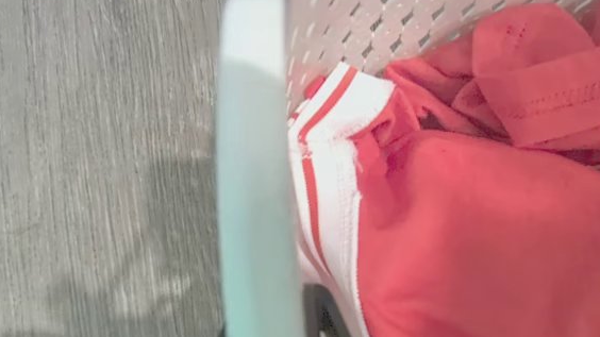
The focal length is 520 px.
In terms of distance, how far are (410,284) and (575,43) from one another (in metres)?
0.107

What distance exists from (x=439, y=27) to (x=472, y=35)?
1.4 centimetres

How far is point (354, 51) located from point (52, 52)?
0.146 meters

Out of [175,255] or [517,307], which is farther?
[175,255]

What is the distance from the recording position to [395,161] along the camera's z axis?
0.192 metres

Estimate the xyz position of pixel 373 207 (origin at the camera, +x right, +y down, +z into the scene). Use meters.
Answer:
(0.026, 0.014, 0.183)

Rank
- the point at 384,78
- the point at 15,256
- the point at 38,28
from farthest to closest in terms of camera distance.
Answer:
the point at 38,28 > the point at 15,256 > the point at 384,78

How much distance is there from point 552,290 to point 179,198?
15.7 centimetres

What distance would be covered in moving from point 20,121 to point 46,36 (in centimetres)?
4.1

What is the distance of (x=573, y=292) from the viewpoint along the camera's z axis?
0.173 metres

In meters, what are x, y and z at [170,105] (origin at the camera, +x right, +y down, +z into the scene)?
(-0.059, -0.028, 0.245)

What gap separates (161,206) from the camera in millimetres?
234

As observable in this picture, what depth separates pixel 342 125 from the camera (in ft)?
0.601

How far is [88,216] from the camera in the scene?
0.229 meters

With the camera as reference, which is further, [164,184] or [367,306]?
[164,184]

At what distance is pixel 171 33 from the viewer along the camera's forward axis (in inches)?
9.92

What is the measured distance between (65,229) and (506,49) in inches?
7.59

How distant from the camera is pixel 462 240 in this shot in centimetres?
17.7

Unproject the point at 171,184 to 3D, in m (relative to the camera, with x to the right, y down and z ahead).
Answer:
(-0.058, 0.007, 0.237)

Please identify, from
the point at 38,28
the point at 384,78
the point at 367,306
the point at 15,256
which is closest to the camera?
the point at 367,306

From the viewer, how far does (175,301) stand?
8.92 inches

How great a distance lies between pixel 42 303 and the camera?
0.718ft

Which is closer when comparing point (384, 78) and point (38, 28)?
point (384, 78)
